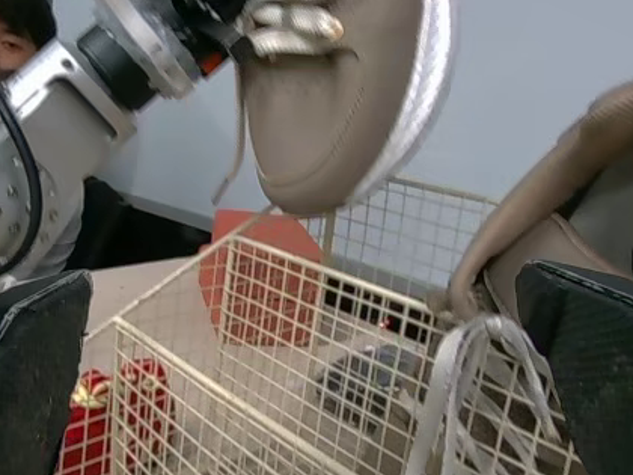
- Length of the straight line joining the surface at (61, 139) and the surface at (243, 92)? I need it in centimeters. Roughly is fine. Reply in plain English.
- Going straight from the surface at (61, 139) to the surface at (243, 92) covers 9 cm.
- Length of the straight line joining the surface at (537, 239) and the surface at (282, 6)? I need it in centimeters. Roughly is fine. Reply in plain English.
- Going straight from the surface at (537, 239) to the surface at (282, 6) covers 13 cm.
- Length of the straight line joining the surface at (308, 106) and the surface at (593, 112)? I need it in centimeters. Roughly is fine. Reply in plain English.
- Going straight from the surface at (308, 106) to the surface at (593, 112) covers 10 cm.
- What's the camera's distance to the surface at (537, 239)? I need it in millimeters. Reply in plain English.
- Measured from the camera, the surface at (537, 239) is 215 mm away.
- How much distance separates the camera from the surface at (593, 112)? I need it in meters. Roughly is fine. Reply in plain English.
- Seen from the camera, the surface at (593, 112) lies at a depth of 0.18 m.
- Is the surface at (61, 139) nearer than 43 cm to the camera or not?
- yep
